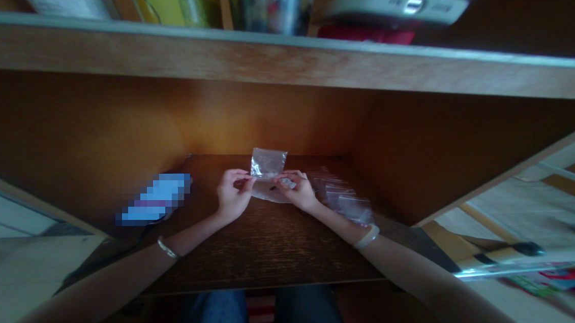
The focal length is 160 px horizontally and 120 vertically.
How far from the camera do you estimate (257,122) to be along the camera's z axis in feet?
1.652

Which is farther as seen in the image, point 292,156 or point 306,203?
point 292,156

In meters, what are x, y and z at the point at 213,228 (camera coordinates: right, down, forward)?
(-0.127, 0.152, 0.262)

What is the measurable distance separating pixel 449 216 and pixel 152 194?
79.6cm

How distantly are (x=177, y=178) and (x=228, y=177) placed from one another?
0.151 metres

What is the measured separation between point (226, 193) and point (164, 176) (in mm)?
166

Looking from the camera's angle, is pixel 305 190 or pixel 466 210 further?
pixel 466 210

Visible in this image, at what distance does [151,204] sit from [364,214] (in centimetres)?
44.1

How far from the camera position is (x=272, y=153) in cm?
34.0

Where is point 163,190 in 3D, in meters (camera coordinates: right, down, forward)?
(-0.262, 0.083, 0.326)

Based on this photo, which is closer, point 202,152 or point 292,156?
point 202,152

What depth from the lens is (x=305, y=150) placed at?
1.939 ft

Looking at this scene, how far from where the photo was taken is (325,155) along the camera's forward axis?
611 millimetres

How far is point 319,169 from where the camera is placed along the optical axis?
518 millimetres

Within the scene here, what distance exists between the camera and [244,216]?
331 mm

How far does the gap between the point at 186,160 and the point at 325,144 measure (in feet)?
1.552

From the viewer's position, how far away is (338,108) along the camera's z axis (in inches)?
19.58

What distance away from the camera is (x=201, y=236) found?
0.821ft

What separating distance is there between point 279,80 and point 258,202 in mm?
328

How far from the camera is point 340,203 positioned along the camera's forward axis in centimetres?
37.4

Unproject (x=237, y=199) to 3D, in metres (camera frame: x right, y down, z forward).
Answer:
(-0.093, 0.095, 0.293)
